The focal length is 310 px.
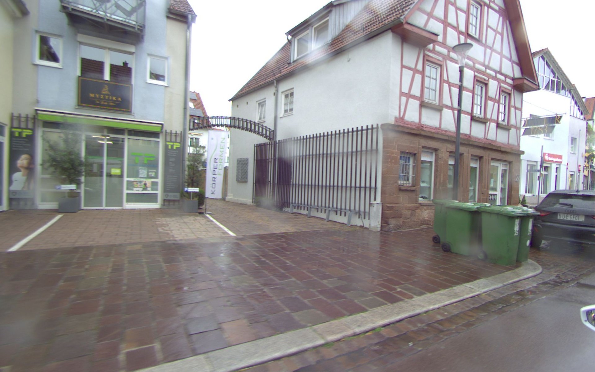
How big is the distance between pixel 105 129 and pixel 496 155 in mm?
15188

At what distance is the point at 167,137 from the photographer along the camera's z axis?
463 inches

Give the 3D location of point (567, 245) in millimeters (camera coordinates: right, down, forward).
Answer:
(6405, 1327, 7309)

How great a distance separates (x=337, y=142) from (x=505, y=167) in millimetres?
8231

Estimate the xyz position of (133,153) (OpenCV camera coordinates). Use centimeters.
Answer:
(-621, -124, 1138)

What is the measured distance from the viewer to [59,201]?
948 cm

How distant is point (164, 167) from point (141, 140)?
1.27 meters

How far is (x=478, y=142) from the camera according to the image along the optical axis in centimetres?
1165

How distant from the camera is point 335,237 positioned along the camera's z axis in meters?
10.5

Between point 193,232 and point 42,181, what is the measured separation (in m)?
6.78

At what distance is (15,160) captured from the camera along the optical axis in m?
9.61

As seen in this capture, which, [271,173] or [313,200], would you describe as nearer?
[313,200]

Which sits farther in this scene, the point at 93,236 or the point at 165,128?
the point at 165,128

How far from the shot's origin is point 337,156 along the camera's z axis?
10536 millimetres

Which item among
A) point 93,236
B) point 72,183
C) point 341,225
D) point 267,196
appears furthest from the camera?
point 267,196

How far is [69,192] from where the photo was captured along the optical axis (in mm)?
10039

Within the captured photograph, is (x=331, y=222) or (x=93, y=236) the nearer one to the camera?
(x=93, y=236)

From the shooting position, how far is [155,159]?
463 inches

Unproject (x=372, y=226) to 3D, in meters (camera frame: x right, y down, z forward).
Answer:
(2.15, 1.08, 9.11)

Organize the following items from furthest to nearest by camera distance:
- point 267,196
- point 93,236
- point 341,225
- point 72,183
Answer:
point 267,196 > point 72,183 > point 341,225 > point 93,236

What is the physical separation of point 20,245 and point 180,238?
280cm

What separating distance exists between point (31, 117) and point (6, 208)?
283 centimetres

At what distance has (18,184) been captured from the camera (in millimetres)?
9697
